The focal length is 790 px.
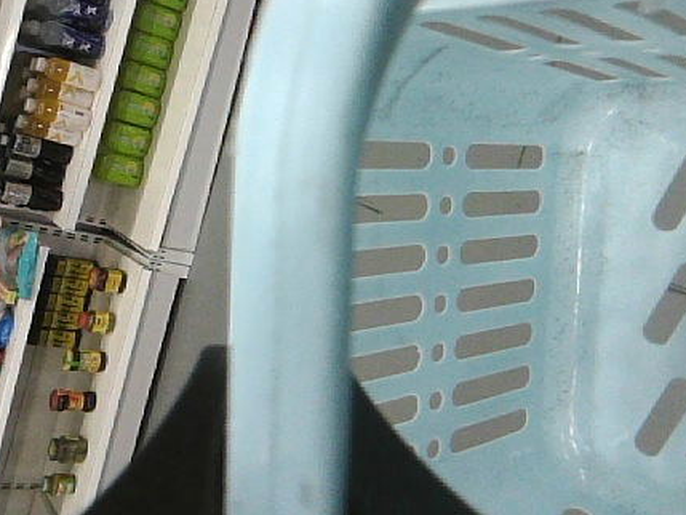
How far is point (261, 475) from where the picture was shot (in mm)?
79

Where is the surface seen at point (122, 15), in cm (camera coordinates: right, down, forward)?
(-62.8, -69.2, 218.1)

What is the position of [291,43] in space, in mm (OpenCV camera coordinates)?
(-5, -22, 79)

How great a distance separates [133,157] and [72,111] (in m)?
0.298

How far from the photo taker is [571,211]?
1.061 ft

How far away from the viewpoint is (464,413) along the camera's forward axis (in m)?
0.307

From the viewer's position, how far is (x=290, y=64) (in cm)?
7.9

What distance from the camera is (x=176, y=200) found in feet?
7.647

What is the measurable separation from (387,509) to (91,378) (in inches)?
100.39

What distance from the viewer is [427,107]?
0.266m

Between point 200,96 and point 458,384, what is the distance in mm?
2106

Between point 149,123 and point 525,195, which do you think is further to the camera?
point 149,123

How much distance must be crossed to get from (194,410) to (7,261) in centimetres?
239.2

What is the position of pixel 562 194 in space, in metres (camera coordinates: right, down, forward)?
(0.086, -0.025, 0.322)

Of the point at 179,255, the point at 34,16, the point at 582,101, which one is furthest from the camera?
the point at 179,255

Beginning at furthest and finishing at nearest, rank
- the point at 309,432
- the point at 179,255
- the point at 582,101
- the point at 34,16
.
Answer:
the point at 179,255
the point at 34,16
the point at 582,101
the point at 309,432

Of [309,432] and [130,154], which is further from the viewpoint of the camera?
[130,154]

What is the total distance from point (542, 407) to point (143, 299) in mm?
2107

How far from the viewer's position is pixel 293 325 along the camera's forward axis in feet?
0.260

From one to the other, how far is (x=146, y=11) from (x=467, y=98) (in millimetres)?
2250

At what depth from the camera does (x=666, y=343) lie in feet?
1.008

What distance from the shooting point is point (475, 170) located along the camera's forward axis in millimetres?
296
